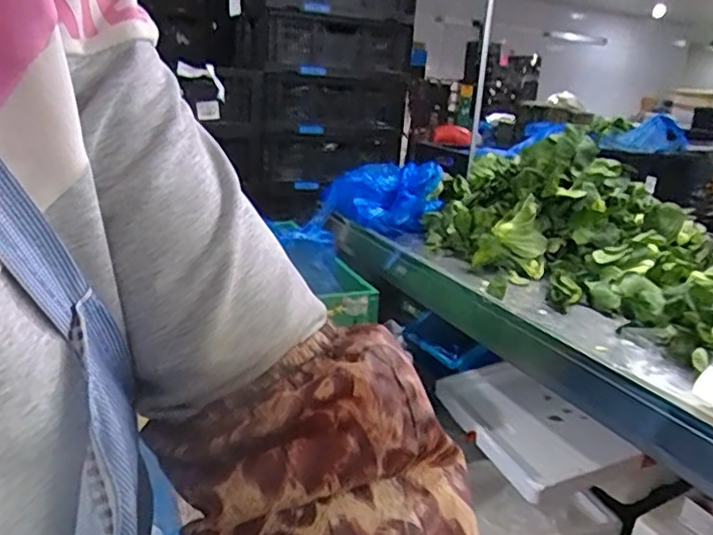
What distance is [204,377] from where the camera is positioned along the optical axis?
23.3 centimetres

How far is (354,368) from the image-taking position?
226 millimetres

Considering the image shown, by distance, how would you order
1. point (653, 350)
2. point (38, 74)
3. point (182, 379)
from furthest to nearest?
1. point (653, 350)
2. point (182, 379)
3. point (38, 74)

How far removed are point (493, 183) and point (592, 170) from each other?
263 mm

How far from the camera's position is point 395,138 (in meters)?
2.35

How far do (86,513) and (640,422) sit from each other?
80.9cm

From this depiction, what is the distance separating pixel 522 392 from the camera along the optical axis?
158.2 centimetres

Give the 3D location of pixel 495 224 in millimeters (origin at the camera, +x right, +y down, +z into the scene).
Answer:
(312, -96, 1372)

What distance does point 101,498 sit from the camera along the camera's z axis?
0.635ft

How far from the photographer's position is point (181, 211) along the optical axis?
223 mm

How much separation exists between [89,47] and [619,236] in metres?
1.27

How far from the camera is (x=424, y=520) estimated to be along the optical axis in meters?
0.25

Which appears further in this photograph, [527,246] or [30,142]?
[527,246]

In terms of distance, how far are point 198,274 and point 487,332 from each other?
0.99 m

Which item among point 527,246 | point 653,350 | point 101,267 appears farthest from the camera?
point 527,246

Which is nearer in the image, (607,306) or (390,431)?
(390,431)

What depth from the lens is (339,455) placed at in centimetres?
22.0

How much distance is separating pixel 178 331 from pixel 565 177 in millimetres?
1336

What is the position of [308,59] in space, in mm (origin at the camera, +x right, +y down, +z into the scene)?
(-163, -701, 2051)

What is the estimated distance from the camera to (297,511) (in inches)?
9.04

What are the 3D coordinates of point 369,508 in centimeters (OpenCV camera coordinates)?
(0.5, 9.4, 23.7)

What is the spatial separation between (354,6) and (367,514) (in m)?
2.10

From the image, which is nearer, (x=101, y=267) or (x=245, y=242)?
(x=101, y=267)
